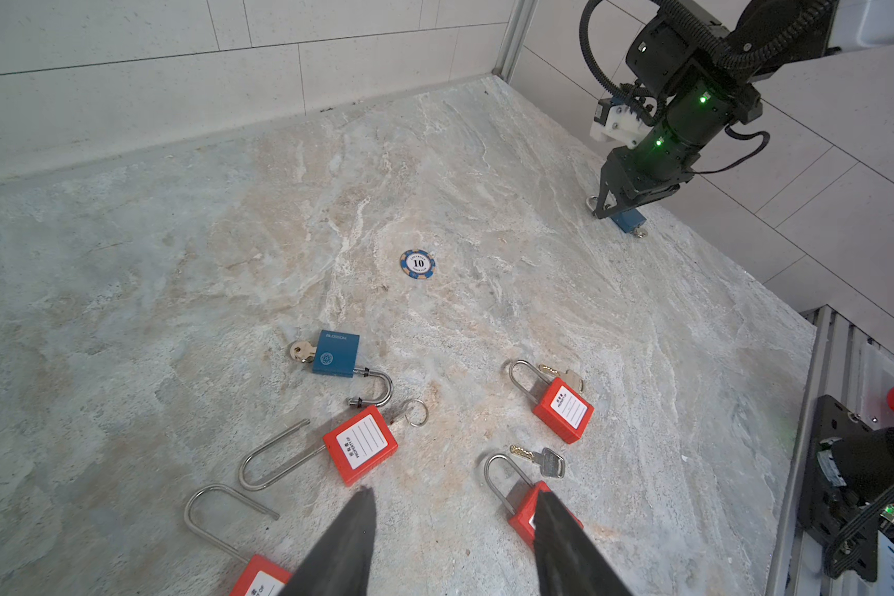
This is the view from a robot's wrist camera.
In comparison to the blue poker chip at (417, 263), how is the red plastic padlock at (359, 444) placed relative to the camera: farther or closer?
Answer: closer
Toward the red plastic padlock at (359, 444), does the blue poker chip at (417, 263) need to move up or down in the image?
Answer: down
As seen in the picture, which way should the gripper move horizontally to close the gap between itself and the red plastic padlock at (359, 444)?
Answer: left
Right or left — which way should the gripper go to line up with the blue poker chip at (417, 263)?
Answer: left
